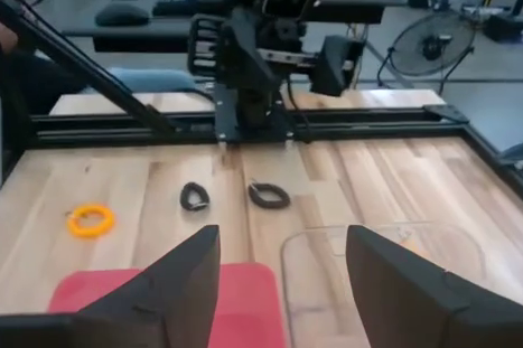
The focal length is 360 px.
To keep the black keychain at 192,188 from colliding with the orange keychain at 87,209, which sideways direction in the image should it not be moved, right or left? -> Left
To stop the black keychain at 192,188 from being pushed sideways into the orange keychain at 87,209, which side of the black keychain at 192,188 should a stopper go on, right or left, as the camera sees it? -> Left
